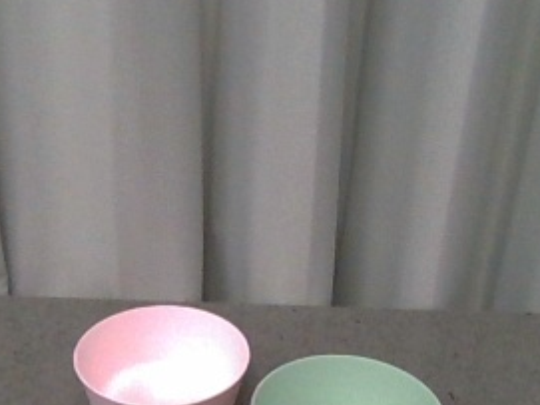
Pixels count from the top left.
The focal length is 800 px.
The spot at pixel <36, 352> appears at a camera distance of six hundred eleven millimetres.
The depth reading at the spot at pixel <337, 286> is seven hundred twenty-seven millimetres.
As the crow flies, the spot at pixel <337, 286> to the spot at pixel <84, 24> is three hundred sixteen millimetres.
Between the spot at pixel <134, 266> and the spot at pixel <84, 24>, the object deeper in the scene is the spot at pixel <134, 266>.
